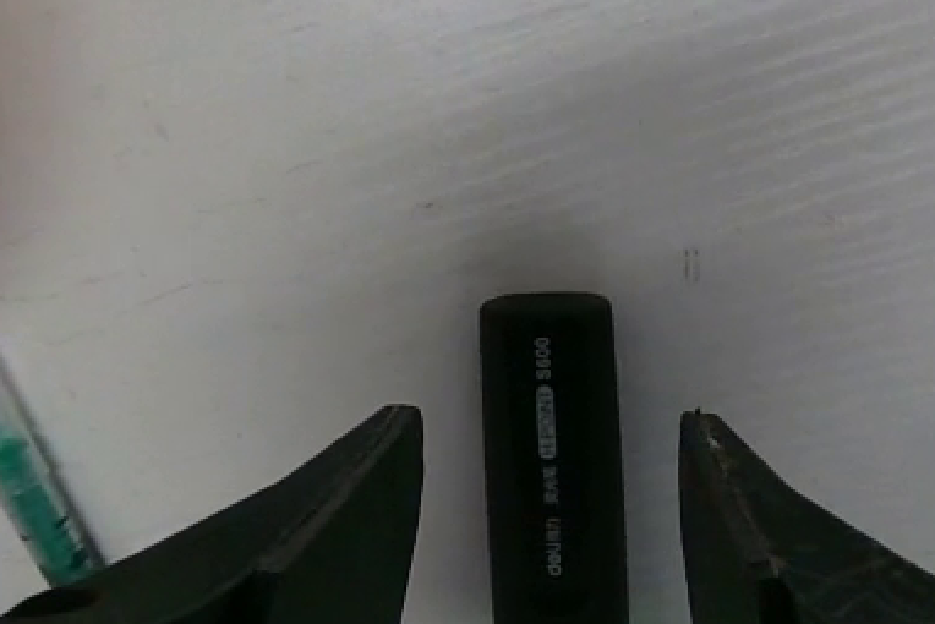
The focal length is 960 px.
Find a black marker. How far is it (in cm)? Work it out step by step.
Location: (547, 343)
Endpoints: (491, 540), (623, 533)
Size in pixels = √((623 - 491)² + (540 - 533)²) = 132 px
True size ≈ 2.5 cm
Depth = focal length × true size / size in pixels = 960 × 2.5 / 132 = 18.2 cm
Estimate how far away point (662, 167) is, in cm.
17.0
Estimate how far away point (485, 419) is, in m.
0.179
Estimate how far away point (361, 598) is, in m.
0.113
